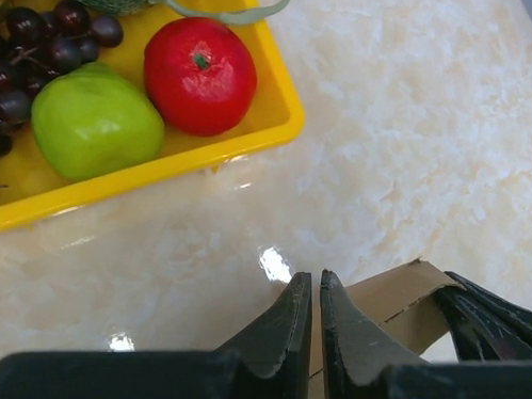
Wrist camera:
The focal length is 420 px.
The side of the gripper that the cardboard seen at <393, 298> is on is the right.
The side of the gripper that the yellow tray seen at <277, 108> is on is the left.
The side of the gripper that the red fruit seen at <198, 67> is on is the left.
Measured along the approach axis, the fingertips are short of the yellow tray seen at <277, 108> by 17 centimetres.
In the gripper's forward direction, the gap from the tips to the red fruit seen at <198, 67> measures 16 centimetres.
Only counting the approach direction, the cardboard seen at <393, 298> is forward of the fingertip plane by 2 centimetres.
